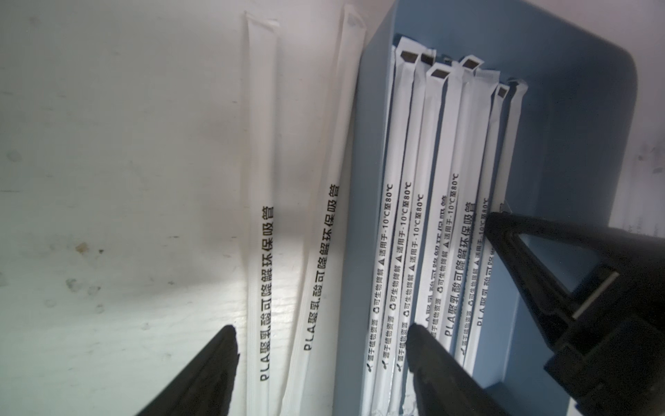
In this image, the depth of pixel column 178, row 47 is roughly 3.9 in.
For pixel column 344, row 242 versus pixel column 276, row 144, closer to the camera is pixel column 276, row 144.
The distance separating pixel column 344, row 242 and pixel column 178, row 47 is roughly 4.6 in.
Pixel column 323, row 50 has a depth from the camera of 4.6 in.
